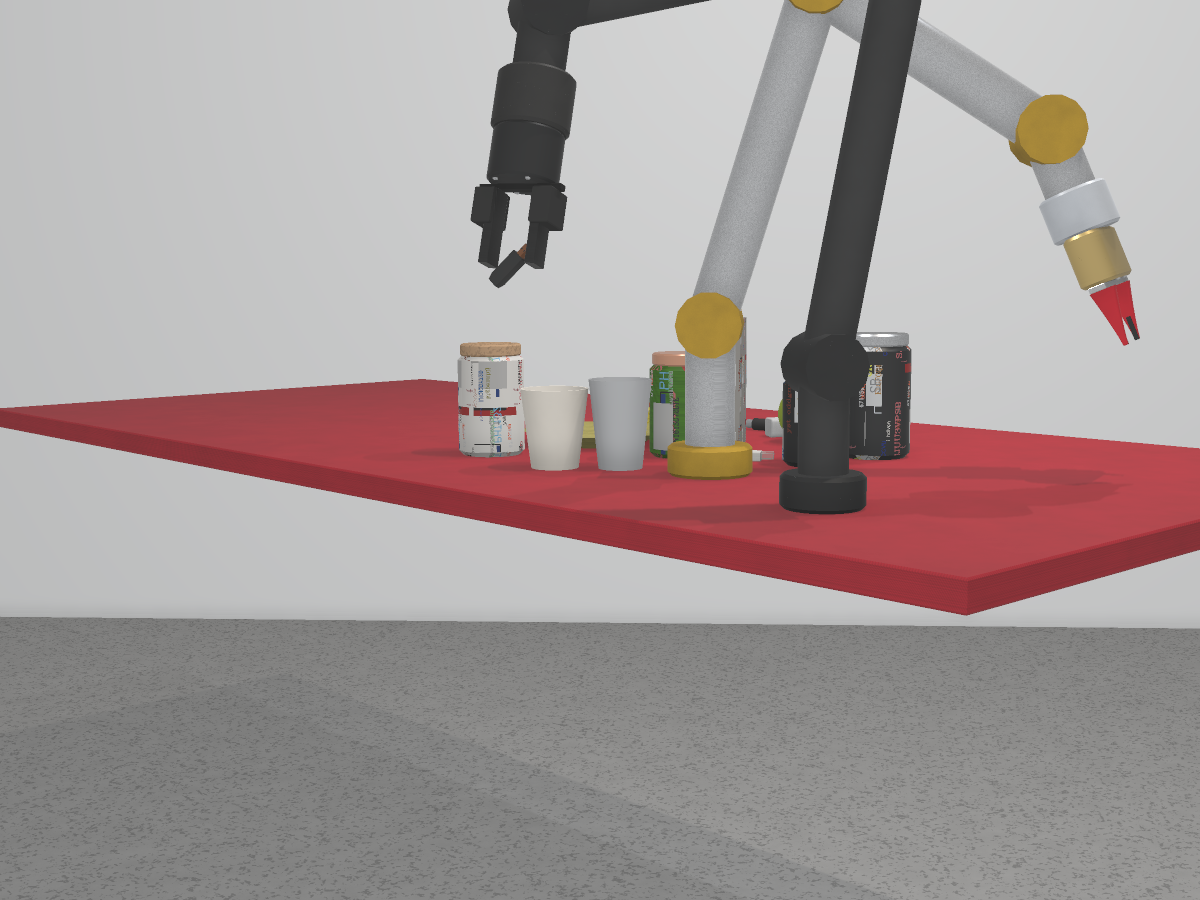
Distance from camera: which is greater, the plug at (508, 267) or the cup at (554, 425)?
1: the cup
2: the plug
1

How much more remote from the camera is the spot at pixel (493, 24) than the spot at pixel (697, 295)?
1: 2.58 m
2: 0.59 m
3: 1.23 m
1

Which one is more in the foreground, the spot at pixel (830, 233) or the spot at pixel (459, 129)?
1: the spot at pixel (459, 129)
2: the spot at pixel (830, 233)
2

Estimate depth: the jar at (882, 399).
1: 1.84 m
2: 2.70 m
1

